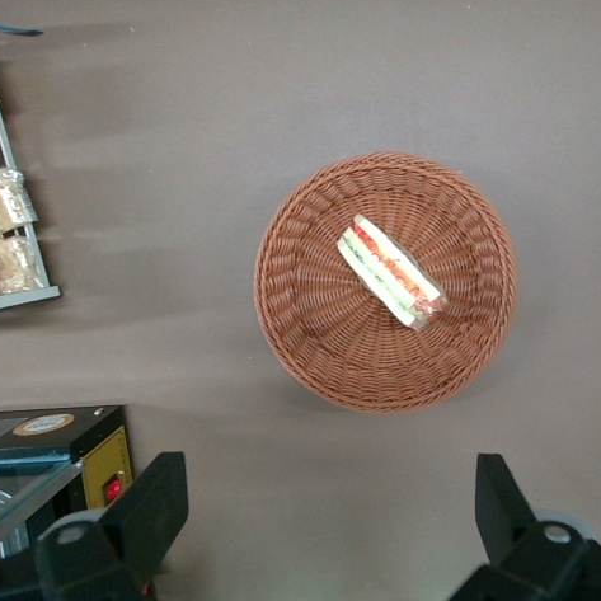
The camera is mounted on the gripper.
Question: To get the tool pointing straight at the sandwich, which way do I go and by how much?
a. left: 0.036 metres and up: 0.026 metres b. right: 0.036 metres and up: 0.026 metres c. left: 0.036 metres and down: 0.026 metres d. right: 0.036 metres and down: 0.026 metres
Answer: b

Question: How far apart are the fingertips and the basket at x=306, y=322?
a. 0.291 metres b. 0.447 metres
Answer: b

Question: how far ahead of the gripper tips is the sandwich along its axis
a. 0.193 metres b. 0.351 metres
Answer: b

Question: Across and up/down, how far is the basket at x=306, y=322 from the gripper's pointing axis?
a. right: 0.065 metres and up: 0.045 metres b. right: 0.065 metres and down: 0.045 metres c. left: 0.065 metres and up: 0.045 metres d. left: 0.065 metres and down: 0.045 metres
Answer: d

